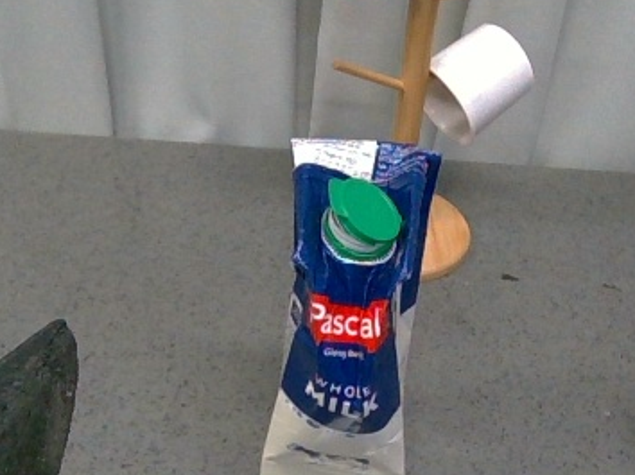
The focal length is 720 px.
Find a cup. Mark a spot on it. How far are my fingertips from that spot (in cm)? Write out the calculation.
Where the fingertips would meet: pixel (377, 347), depth ≈ 10.2 cm
Cup: pixel (481, 72), depth ≈ 51.4 cm
Ahead = object depth − fingertip depth = 51.4 − 10.2 = 41.2 cm
Right of the fingertips ≈ 11.7 cm
Down from the fingertips ≈ -12.3 cm
Total distance = √(ahead² + right² + down²) = √(41.2² + 11.7² + (-12.3)²) = 44.6 cm
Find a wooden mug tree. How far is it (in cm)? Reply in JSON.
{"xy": [451, 237], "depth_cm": 58.7}
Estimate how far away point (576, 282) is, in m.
0.565
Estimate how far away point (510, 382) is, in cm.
47.1
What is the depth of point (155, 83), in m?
0.698
